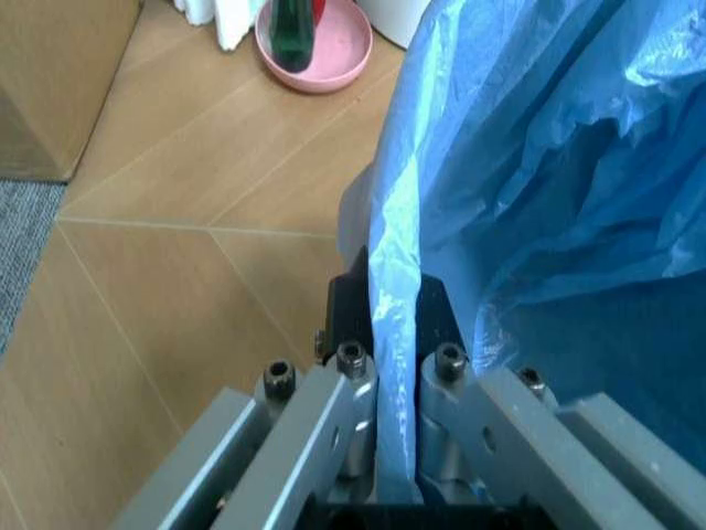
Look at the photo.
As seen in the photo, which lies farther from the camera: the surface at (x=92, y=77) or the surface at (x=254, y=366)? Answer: The surface at (x=92, y=77).
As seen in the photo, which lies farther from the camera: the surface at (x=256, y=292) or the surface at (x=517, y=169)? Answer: The surface at (x=256, y=292).
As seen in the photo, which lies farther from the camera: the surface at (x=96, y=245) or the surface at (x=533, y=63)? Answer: The surface at (x=96, y=245).
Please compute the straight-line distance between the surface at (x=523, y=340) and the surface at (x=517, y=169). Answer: Approximately 4 inches.
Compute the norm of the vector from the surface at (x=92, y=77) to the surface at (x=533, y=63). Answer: I'd say 24 inches.
